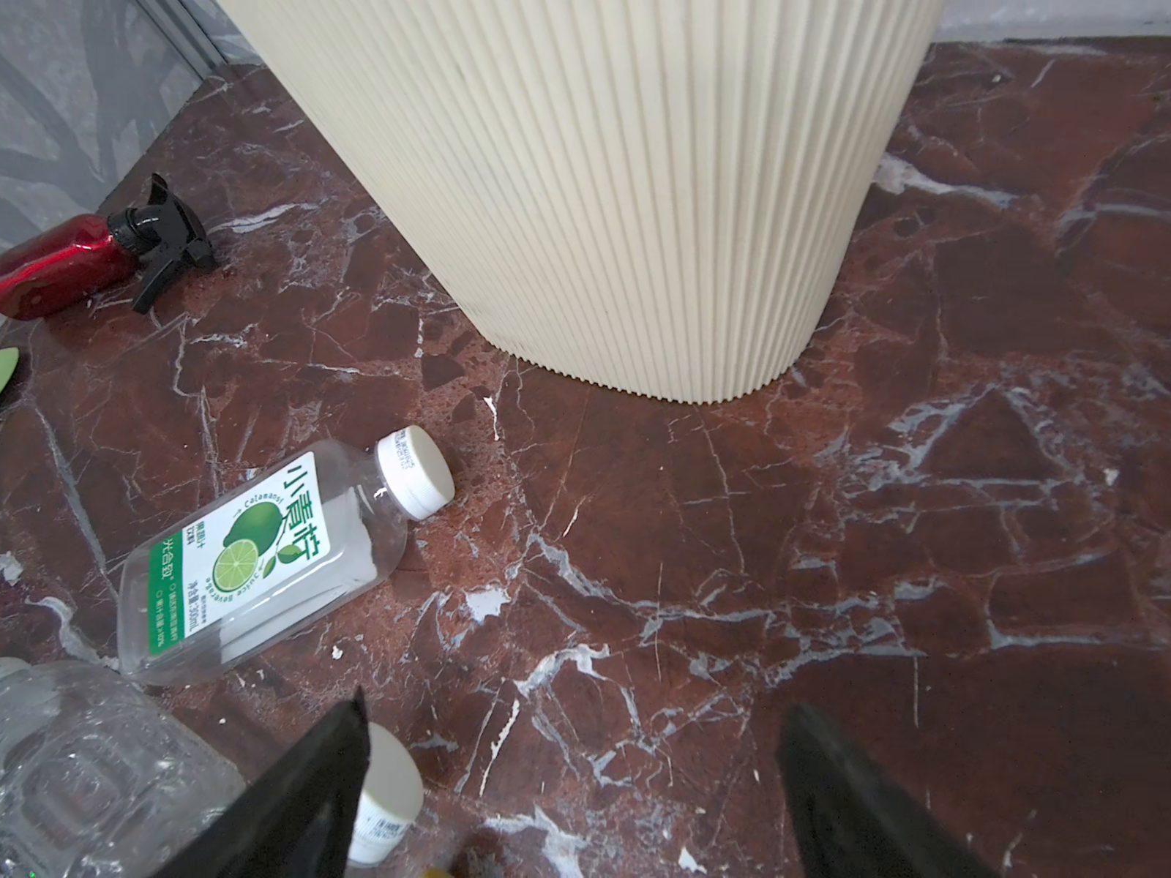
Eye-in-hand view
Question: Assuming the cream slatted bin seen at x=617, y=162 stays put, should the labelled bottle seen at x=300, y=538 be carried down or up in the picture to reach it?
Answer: Up.

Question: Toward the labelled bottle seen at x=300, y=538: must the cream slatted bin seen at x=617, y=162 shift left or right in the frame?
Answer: Left.

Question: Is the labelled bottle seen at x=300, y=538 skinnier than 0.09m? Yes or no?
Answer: Yes.

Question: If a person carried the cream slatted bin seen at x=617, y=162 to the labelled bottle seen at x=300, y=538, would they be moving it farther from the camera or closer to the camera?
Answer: Farther.

